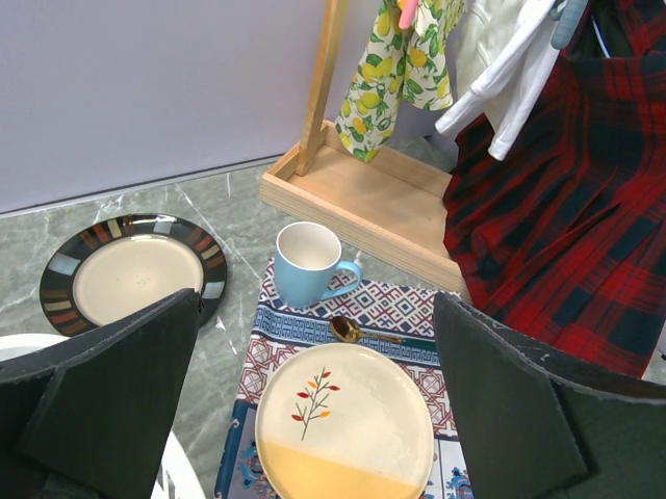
Q: camera frame (x right, y down, z forward): where is the red plaid skirt relative to the fingertip point, in cm?
A: (26.8, -3.8, 32.2)
